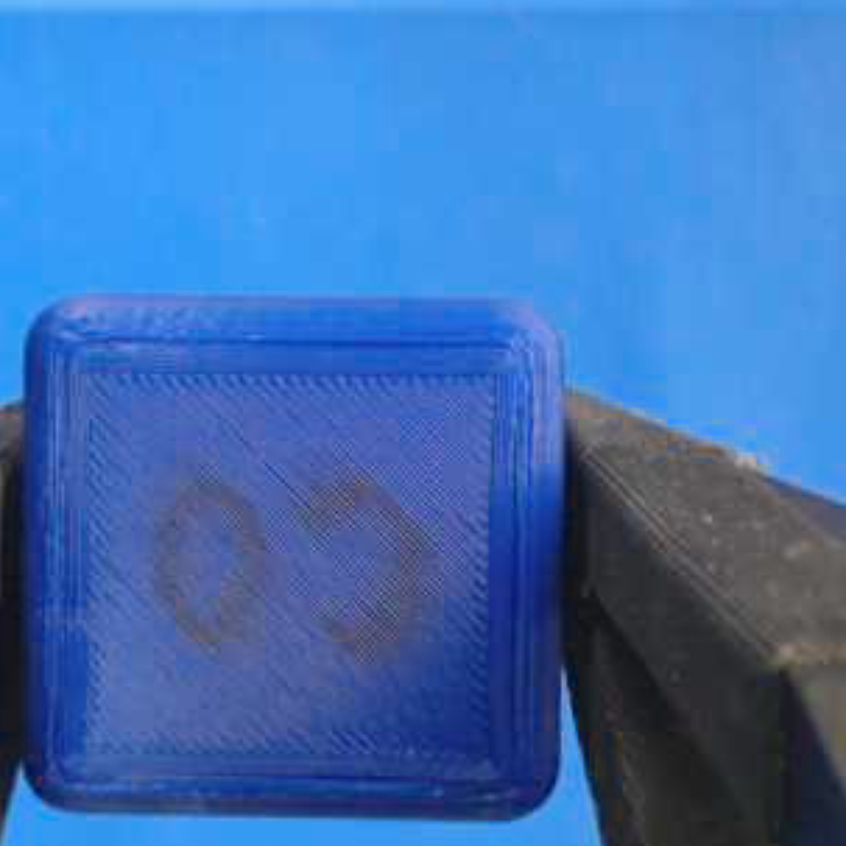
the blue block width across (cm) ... 4.1
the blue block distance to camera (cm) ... 13.6
